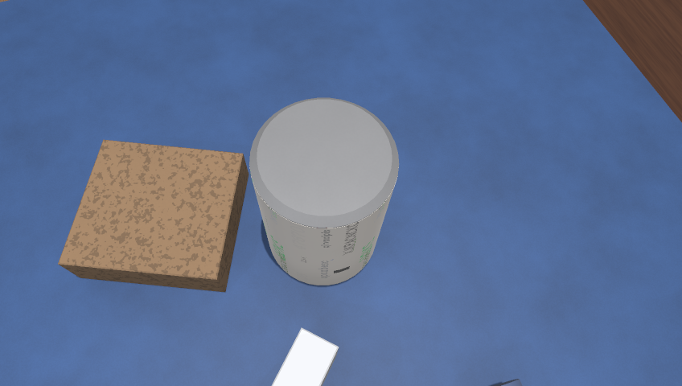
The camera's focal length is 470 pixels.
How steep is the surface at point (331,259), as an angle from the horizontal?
Around 90°

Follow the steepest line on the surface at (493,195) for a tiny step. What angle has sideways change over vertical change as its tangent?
Around 90°

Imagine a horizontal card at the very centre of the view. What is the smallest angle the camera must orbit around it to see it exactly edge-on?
Around 64°

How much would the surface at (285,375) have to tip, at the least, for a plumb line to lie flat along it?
Around 90°

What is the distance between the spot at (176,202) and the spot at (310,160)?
Around 11.8cm

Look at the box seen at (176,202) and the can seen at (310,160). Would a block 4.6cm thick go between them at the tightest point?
No

